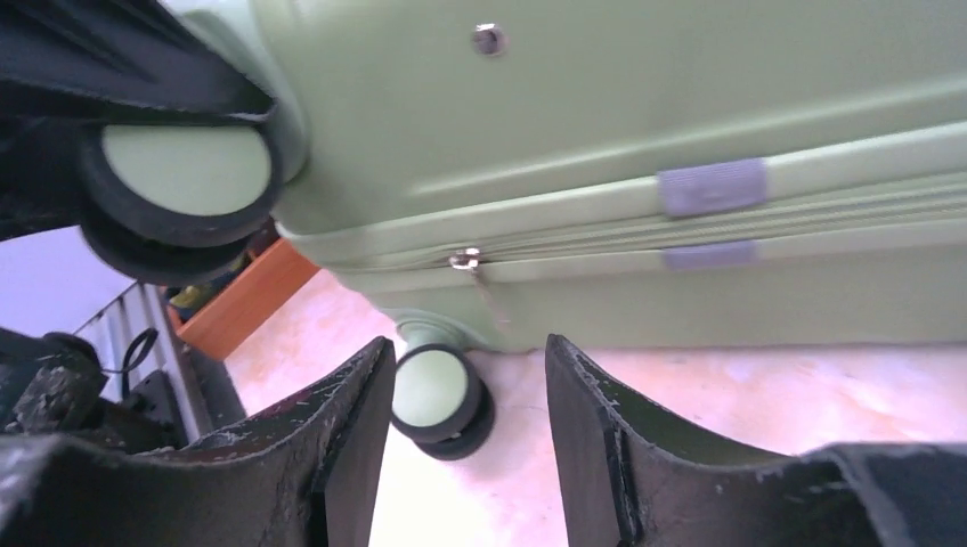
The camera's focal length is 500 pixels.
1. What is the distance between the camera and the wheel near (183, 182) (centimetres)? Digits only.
14.7
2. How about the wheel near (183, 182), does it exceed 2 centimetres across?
Yes.
